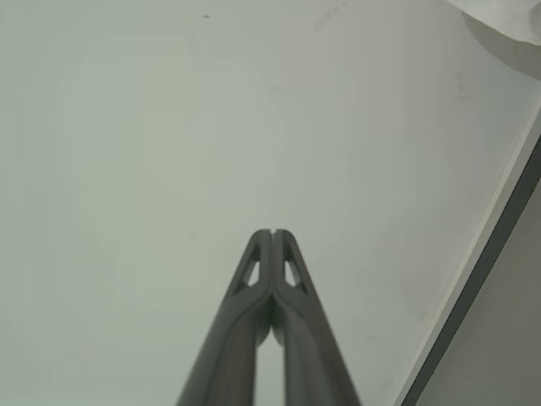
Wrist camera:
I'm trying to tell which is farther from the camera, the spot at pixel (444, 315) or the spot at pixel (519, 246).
spot at pixel (444, 315)
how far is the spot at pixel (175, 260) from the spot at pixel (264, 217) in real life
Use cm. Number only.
19.4
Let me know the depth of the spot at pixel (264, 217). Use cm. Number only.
62.7
